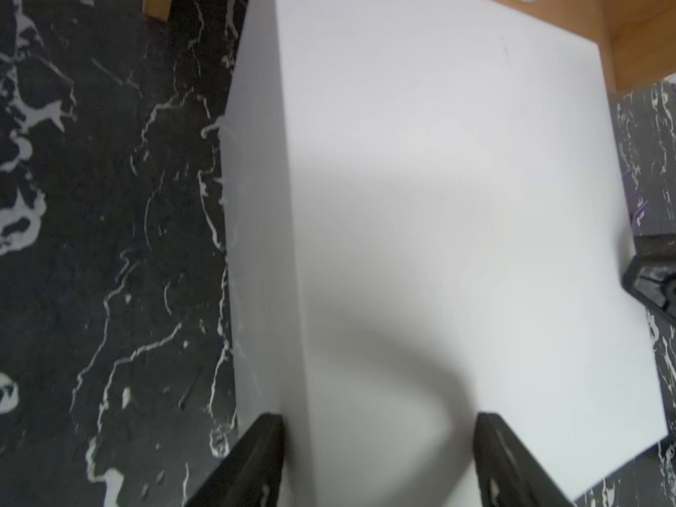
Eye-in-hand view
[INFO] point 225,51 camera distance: 9.0 in
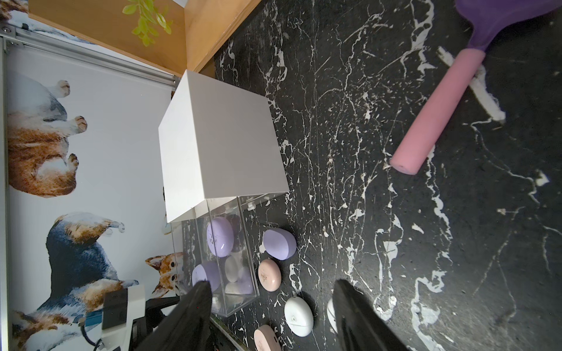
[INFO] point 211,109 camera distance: 10.7 in
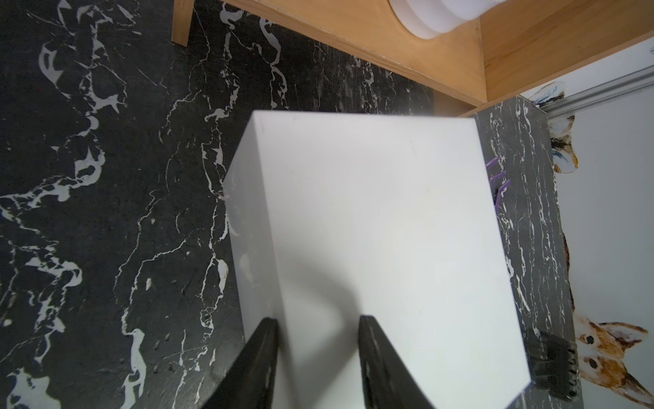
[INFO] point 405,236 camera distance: 4.6 in
